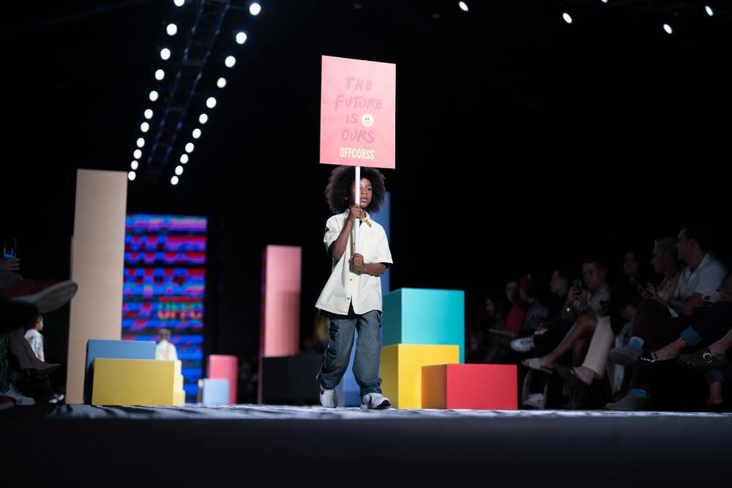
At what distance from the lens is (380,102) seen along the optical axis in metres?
4.15

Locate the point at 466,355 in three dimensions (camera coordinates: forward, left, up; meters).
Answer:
(7.92, -0.96, -1.06)

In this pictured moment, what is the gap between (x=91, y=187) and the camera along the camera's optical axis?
6551 millimetres

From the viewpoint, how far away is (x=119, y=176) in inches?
261

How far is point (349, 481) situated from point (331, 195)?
2065mm

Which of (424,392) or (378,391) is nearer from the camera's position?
(378,391)

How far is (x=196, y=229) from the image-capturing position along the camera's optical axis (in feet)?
49.3

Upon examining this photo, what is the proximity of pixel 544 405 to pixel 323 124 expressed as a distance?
2705 mm

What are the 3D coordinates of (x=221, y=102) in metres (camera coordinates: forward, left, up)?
(11.47, 2.01, 1.95)

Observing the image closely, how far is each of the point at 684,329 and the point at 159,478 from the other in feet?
10.9

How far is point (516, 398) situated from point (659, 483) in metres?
2.18

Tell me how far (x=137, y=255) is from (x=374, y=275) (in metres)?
11.8

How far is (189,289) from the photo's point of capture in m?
15.1

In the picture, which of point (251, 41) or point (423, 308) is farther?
point (251, 41)

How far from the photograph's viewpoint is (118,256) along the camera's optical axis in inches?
256

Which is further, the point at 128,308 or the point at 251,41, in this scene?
the point at 128,308

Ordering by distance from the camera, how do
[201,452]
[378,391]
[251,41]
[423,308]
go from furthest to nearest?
1. [251,41]
2. [423,308]
3. [378,391]
4. [201,452]

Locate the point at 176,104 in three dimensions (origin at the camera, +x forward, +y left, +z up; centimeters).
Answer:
(1073, 246, 181)

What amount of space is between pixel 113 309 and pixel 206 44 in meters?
3.89

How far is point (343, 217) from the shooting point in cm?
394

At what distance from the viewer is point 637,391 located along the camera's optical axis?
4586 mm

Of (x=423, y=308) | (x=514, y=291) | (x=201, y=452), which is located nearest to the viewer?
(x=201, y=452)
